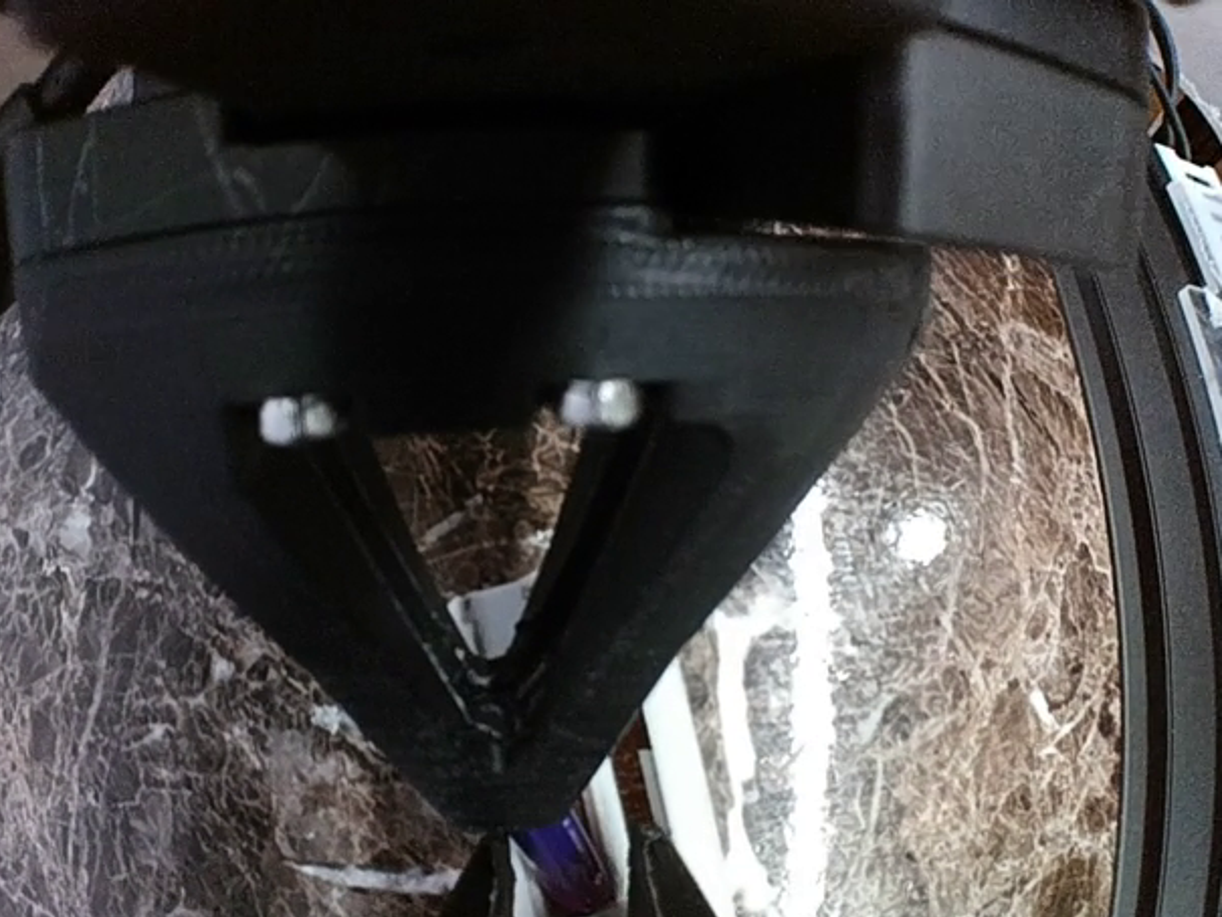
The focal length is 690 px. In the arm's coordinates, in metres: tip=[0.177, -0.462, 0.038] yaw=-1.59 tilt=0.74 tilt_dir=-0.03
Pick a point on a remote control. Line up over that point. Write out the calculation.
Remote control: pixel (693, 778)
Where the gripper would land: (572, 827)
Gap right in the picture ≈ 0.023 m
Gap up in the picture ≈ 0.008 m
Picture right, in the arm's axes = (cos(yaw), sin(yaw)) = (cos(-1.59), sin(-1.59)) = (-0.019, -1.000)
Picture up, in the arm's axes = (-sin(yaw), cos(yaw)) = (1.000, -0.019)
Move = gap right × picture right + gap up × picture up = 0.023 × (-0.019, -1.000) + 0.008 × (1.000, -0.019) = (0.008, -0.023) m
New position = tip + move = (0.177, -0.462) + (0.008, -0.023) = (0.185, -0.485) m
Distance to move = √(0.008² + (-0.023)²) = 0.024 m
Already lined up (within 0.02 m)? 0.024 ≥ 0.02, so no
